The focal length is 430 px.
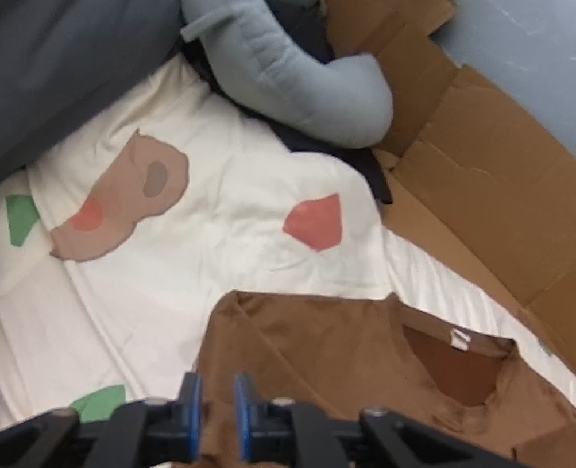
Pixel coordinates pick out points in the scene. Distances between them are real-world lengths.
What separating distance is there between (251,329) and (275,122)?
223mm

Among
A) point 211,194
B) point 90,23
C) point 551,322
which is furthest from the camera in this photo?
point 551,322

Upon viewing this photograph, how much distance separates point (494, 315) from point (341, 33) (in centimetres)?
41.0

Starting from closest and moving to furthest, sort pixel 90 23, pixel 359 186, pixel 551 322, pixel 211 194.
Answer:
pixel 90 23, pixel 211 194, pixel 359 186, pixel 551 322

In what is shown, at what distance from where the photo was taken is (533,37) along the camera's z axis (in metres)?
0.43

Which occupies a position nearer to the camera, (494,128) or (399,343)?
(399,343)

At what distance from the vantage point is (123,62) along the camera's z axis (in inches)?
13.21

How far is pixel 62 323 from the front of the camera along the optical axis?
277mm

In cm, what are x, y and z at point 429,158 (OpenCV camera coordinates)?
(20.3, -10.8, 57.9)

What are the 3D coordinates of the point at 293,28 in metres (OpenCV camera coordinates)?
(0.013, -0.225, 0.430)

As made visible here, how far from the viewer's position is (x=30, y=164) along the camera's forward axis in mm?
342

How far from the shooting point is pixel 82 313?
0.942 ft

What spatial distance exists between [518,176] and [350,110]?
0.26 m

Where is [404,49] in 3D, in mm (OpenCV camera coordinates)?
(158, -242, 508)

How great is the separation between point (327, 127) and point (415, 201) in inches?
9.67

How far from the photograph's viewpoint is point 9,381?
0.23 m

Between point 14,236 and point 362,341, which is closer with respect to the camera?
point 14,236

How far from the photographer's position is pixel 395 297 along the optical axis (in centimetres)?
40.8

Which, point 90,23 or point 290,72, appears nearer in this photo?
point 90,23

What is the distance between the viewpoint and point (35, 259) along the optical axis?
301 mm

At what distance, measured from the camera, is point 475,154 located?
535 mm

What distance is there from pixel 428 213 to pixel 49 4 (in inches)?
21.10

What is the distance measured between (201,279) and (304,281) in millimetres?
92
